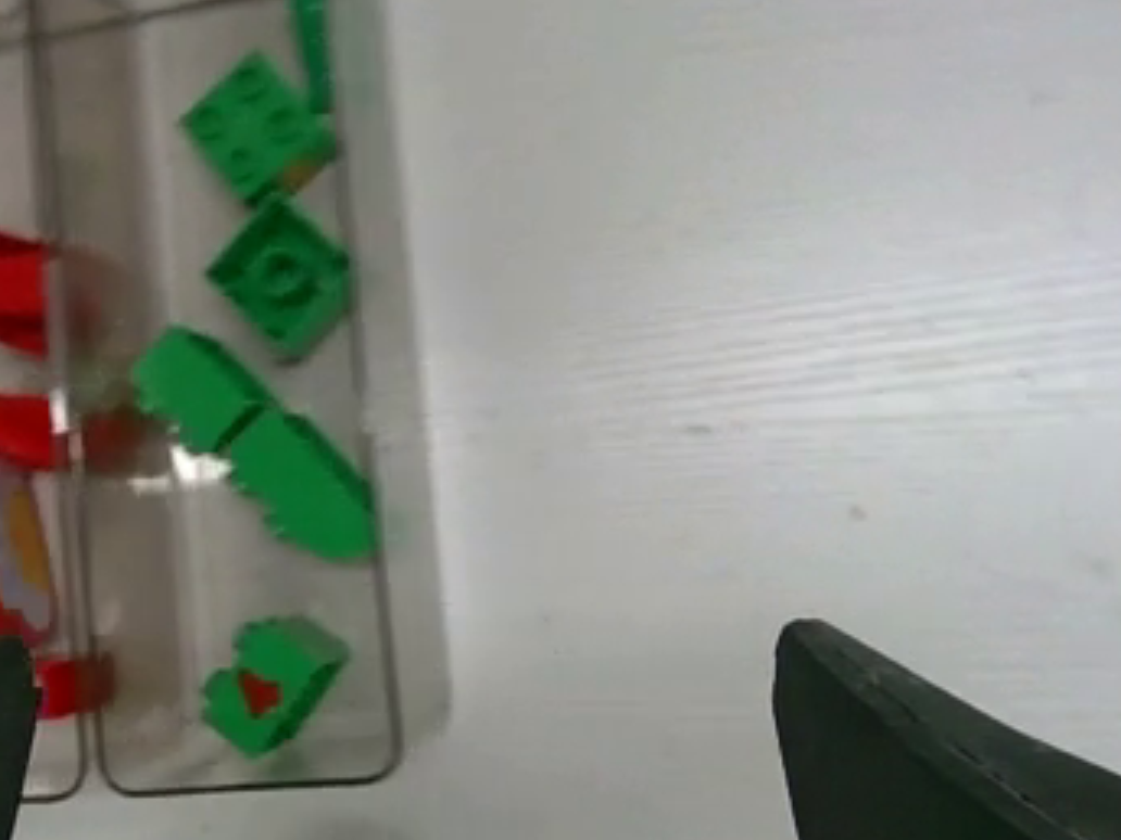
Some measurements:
Check whether the green lego at (285,268) measures more than 1.9 inches from side to side. (yes/no) Answer: No.
So how far away from us is the green lego at (285,268) in this picture in inches? Answer: 14.0 inches.
